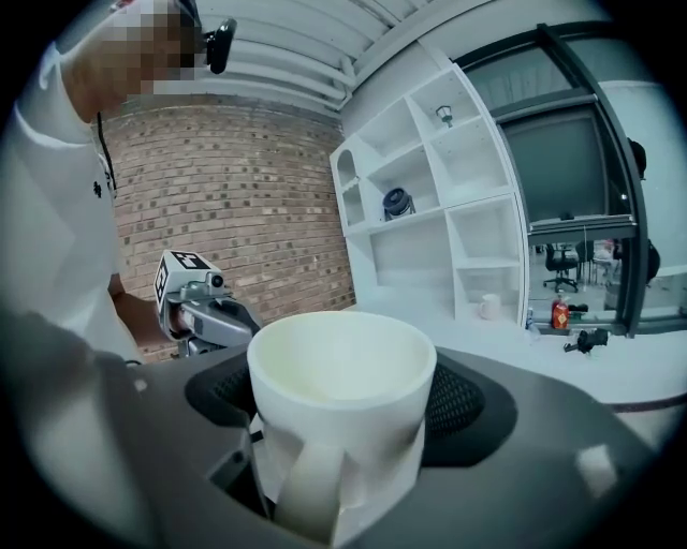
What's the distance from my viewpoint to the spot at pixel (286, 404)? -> around 1.7 in
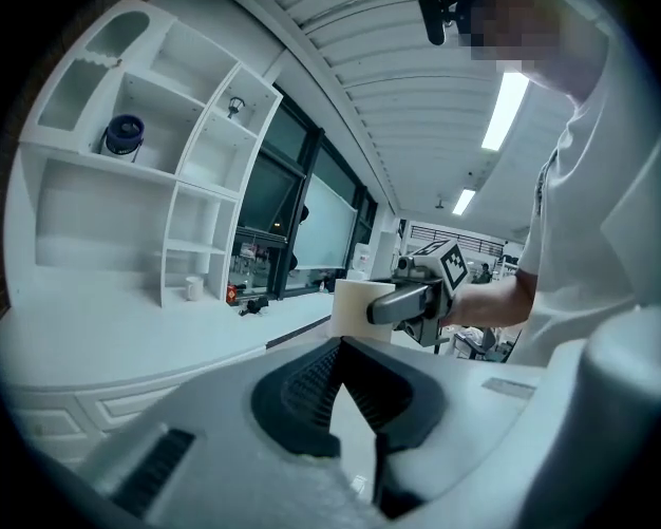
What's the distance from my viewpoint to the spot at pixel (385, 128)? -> around 67.8 in
